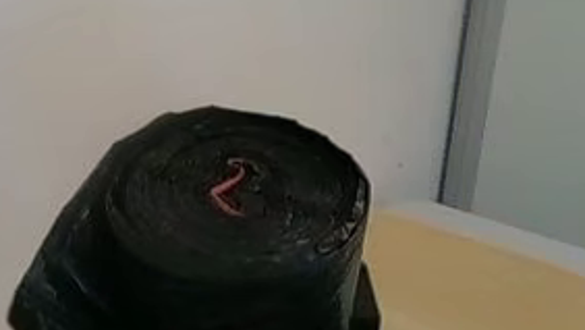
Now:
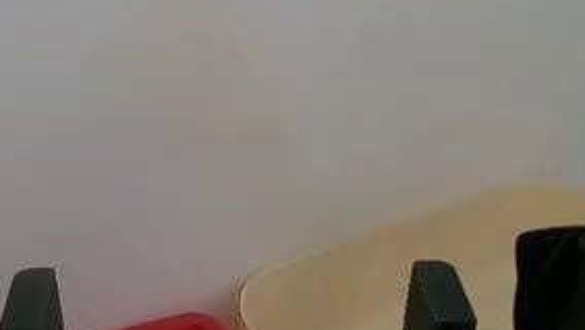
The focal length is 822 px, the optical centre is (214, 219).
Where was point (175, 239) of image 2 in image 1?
out of view
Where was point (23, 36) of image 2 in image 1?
out of view
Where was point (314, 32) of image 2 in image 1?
out of view
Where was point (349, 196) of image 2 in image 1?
hidden
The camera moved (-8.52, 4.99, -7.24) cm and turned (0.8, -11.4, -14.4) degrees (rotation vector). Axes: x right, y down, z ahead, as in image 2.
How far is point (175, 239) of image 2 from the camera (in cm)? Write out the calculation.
Same point in image 1: out of view, so can't triangulate
Depth ≈ 44.0 cm
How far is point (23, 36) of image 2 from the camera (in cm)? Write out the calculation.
Same point in image 1: out of view, so can't triangulate
Depth ≈ 33.3 cm
